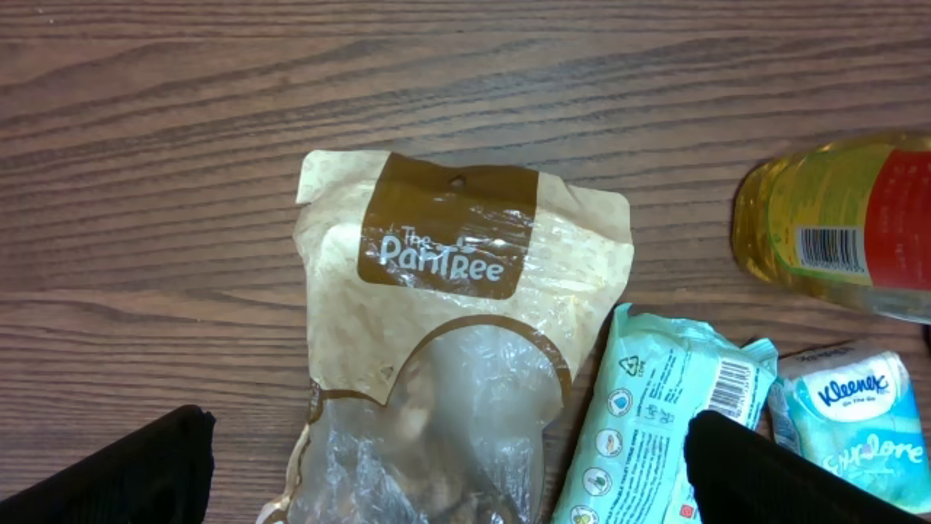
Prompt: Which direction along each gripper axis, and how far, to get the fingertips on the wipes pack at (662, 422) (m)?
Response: 0.090 m to the right, 0.084 m down, 0.092 m forward

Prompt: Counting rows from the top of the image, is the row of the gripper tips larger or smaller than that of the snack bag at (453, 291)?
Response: larger

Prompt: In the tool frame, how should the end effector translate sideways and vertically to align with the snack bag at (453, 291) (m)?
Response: 0.004 m to the left, 0.027 m down

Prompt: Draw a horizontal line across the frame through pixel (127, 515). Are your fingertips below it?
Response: no

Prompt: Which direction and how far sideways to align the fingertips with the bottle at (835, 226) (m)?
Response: 0.130 m to the right

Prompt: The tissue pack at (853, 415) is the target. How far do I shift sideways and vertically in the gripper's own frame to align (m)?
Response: 0.170 m to the right, 0.075 m down

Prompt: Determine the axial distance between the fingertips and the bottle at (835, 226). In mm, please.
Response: 82 mm

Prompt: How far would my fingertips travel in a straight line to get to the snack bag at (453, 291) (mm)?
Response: 113 mm

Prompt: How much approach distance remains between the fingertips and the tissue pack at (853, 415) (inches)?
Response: 3.4 in

